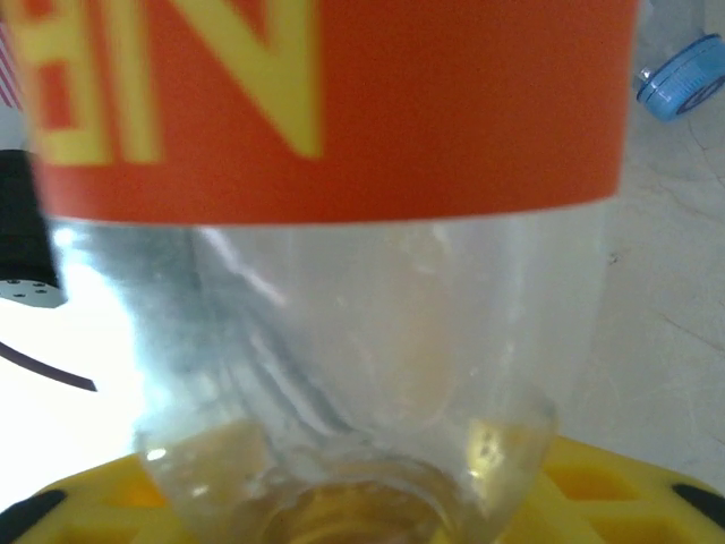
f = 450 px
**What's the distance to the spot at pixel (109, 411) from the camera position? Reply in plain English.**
The spot at pixel (109, 411) is at a depth of 15.4 inches.

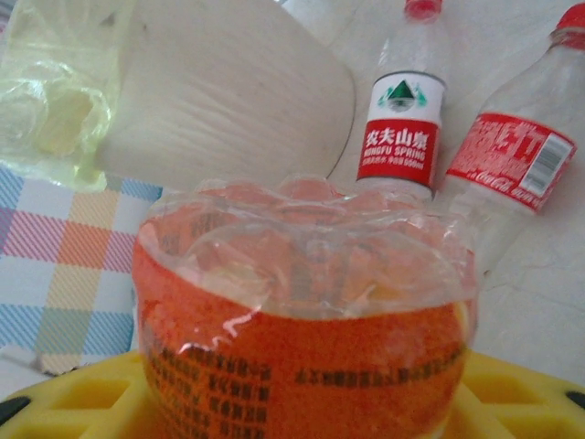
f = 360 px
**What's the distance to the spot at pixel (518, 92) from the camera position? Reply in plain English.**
The spot at pixel (518, 92) is at a depth of 8.8 inches.

